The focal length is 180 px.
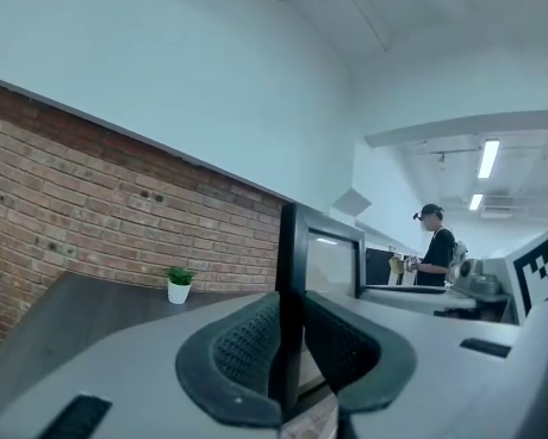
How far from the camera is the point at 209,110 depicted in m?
0.791

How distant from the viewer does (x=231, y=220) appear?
42.13 inches

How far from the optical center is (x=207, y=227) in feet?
3.240

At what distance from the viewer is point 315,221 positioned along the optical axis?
12.4 centimetres

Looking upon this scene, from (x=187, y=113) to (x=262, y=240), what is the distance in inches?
33.91

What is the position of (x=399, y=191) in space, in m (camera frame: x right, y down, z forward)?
(2.036, -0.443, 2.486)

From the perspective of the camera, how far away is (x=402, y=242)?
2665mm

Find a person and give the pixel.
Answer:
(434, 247)

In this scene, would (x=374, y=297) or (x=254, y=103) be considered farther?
(x=254, y=103)

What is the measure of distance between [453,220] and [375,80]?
4737 millimetres

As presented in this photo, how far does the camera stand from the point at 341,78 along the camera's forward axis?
143.9 cm

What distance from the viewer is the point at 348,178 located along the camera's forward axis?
1.236 metres

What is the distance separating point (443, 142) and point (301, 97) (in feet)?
9.032

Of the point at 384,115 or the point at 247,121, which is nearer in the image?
the point at 247,121

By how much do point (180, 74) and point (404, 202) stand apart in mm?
3422

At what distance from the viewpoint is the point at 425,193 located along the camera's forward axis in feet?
11.943

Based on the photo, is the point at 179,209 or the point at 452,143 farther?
the point at 452,143

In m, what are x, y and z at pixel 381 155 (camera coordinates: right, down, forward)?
(1.403, -0.834, 2.016)
